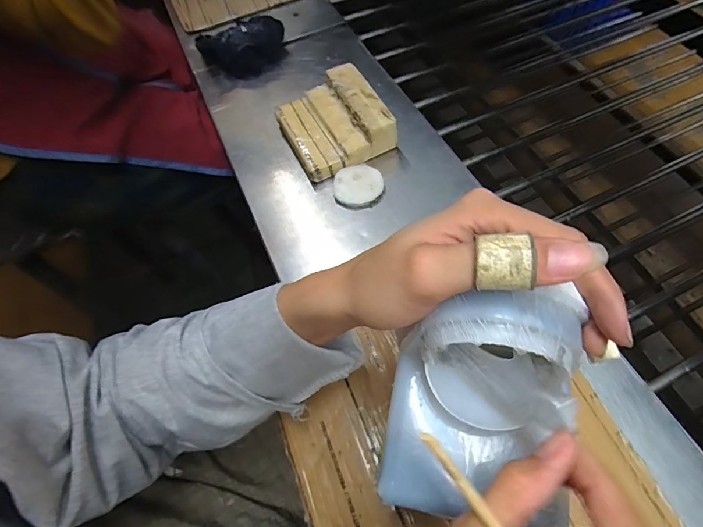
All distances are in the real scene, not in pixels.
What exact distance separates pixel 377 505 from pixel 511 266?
0.771ft

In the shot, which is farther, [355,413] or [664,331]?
[664,331]

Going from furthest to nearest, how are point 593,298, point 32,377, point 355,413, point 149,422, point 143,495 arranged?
point 143,495, point 355,413, point 149,422, point 32,377, point 593,298

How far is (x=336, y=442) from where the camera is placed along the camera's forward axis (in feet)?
1.031

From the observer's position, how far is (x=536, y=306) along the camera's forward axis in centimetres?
14.9

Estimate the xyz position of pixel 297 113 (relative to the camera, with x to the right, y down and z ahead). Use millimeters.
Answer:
(-63, -180, 486)

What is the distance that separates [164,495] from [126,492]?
10.3cm

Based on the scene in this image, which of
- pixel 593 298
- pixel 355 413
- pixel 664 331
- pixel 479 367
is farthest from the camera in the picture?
pixel 664 331

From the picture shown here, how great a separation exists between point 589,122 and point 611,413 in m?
0.646

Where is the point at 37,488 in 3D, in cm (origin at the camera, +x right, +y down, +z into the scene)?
(-16.1, 11.7, 22.5)

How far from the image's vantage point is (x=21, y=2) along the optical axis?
0.344 meters

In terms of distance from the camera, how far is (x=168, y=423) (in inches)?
10.43

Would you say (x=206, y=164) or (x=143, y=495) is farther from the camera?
(x=206, y=164)

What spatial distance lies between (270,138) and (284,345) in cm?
34.2

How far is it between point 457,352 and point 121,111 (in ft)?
1.676

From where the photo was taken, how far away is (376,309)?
173mm

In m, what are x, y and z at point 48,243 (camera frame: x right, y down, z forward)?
(-0.419, -0.028, 0.605)

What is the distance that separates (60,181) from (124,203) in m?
0.075

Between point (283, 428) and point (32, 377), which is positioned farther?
point (283, 428)

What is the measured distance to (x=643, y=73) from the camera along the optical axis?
0.653m

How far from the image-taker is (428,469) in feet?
0.651

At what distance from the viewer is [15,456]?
0.213m

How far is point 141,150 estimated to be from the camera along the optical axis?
524mm
